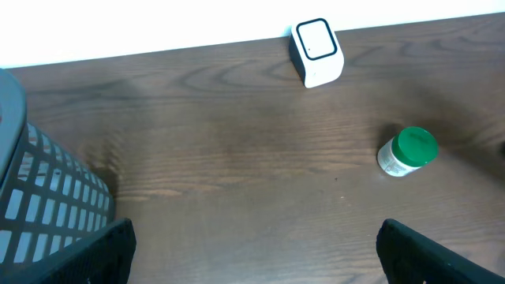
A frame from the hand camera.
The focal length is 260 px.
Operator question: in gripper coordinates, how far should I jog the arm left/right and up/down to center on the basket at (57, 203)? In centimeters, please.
It's 22.4 cm left and 11.8 cm down.

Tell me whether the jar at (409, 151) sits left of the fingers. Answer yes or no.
No.

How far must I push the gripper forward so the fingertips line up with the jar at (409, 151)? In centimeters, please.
30.1 cm from the fingertips.

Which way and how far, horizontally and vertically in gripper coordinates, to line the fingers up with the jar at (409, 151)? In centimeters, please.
The gripper should go 25.6 cm right and 12.6 cm down.

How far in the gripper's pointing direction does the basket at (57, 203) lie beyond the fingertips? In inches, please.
That'd be 6.2 in.

